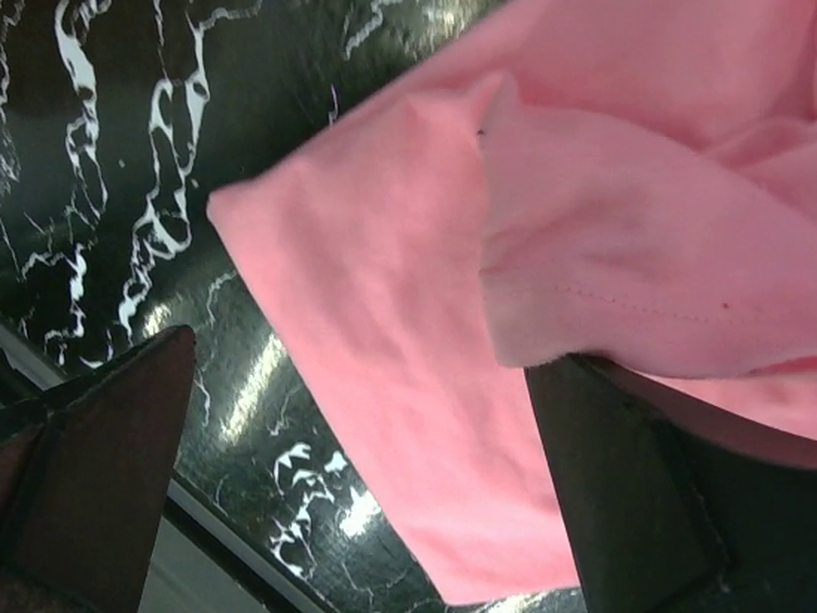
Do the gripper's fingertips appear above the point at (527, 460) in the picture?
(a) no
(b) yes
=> (b) yes
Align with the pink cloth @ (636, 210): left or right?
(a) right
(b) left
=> (a) right
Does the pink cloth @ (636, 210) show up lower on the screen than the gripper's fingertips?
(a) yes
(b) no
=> (b) no
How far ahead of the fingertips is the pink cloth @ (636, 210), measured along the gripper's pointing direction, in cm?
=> 0.9 cm
